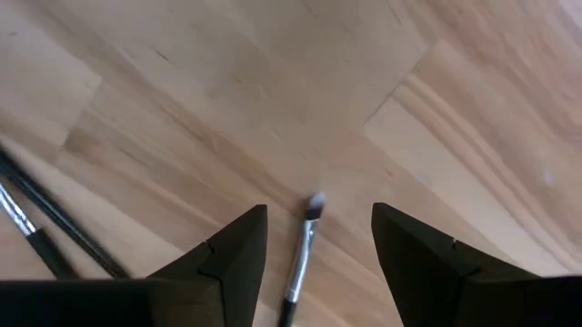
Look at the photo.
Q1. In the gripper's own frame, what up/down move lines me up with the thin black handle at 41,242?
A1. Down 21 millimetres.

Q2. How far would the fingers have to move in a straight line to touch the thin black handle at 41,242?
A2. Roughly 124 millimetres.

